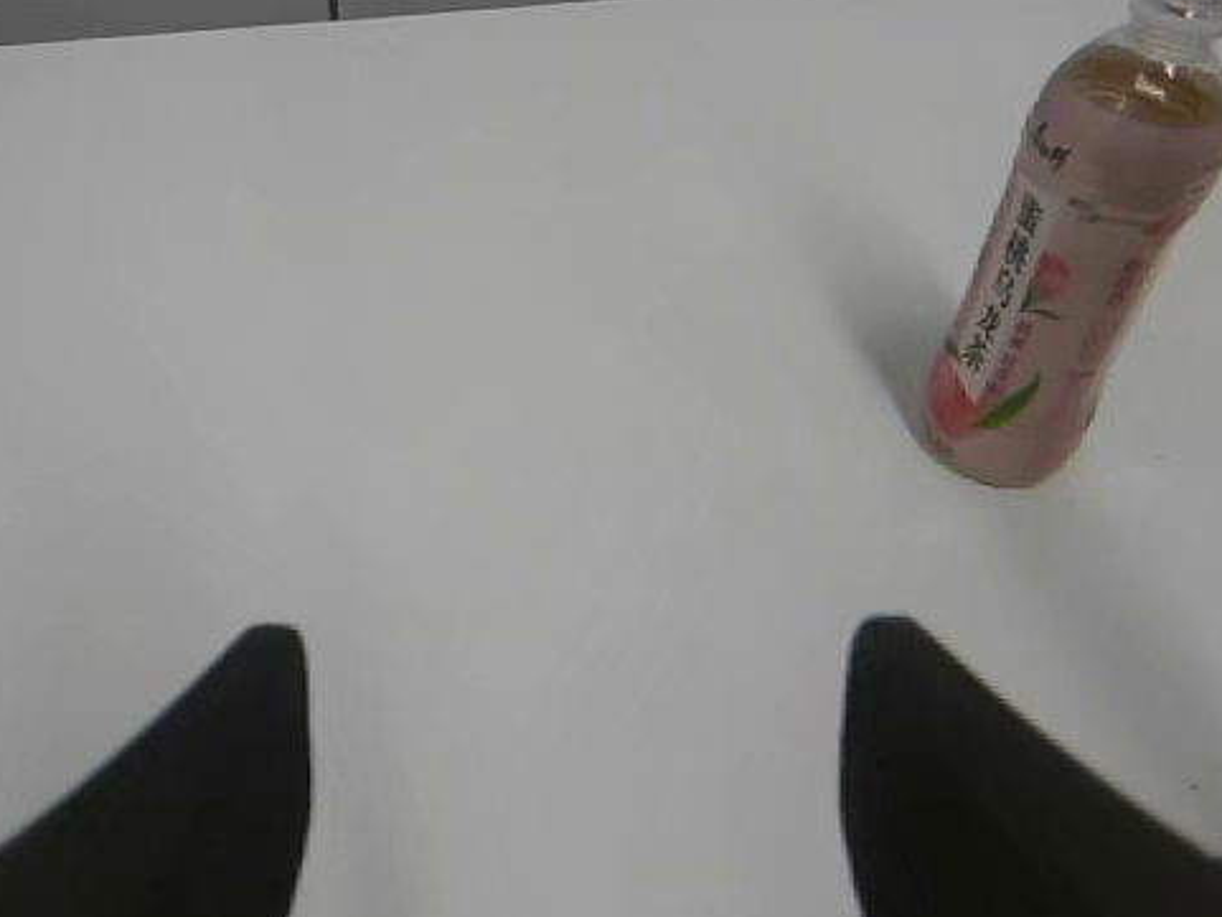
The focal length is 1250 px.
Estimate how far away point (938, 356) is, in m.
0.497
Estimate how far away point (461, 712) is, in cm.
40.6
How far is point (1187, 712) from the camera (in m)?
0.428
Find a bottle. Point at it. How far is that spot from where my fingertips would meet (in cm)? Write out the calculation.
Where the fingertips would meet: pixel (580, 713), depth: about 12.0 cm
Bottle: pixel (1073, 250), depth: about 42.8 cm
Forward = object depth - fingertip depth = 42.8 - 12.0 = 30.8 cm
Right of the fingertips: about 17.5 cm
Down from the fingertips: about -6.7 cm
Distance = sqrt(forward^2 + right^2 + down^2) = sqrt(30.8^2 + 17.5^2 + (-6.7)^2) = 36.1 cm
